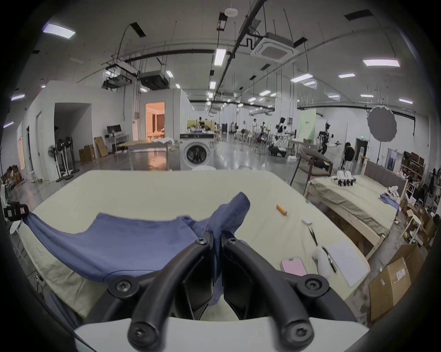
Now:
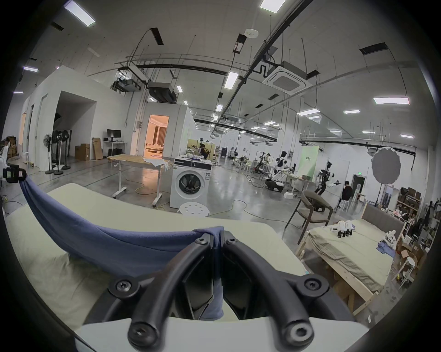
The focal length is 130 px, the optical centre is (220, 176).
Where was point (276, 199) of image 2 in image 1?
[280, 163]
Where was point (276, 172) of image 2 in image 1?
[277, 138]
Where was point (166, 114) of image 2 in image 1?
[162, 100]
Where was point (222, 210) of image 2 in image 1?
hidden
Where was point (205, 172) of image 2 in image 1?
[209, 141]
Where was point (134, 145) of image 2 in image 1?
[136, 136]
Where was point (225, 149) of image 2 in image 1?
[225, 125]
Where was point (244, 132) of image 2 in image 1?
[241, 105]
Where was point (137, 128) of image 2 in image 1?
[135, 119]
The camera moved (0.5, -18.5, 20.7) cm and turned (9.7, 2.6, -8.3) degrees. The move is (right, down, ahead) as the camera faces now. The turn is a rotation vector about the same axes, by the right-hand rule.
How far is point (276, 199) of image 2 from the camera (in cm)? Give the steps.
Same point in image 1: (280, 163)
Lens distortion: small
Without the rotation = (280, 163) rotated by (-9.7, -2.6, 8.3) degrees = (273, 193)
Parallax in y = 193 - 199 = -6 px, too small to triangulate
Depth ~ 378.1 cm
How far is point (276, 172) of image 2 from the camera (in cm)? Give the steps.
Same point in image 1: (277, 138)
Lens distortion: too large to triangulate
Depth ~ 477.6 cm
